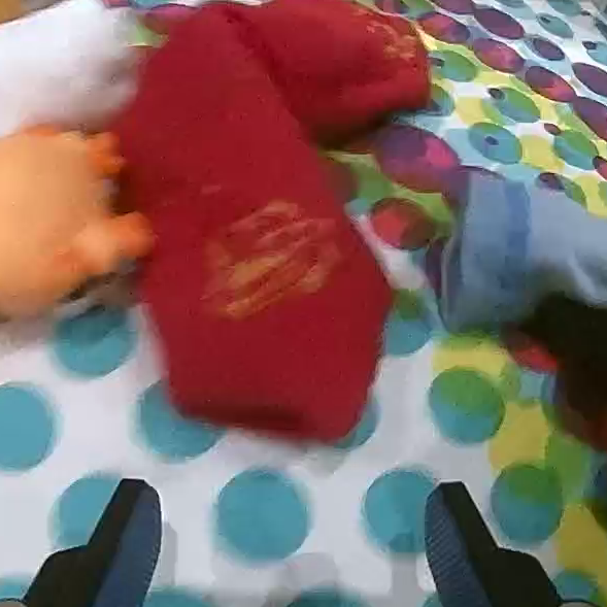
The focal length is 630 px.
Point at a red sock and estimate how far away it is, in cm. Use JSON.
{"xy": [269, 298], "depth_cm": 13.7}
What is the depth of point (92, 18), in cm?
16.4
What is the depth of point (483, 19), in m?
0.294
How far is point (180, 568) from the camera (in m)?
0.142
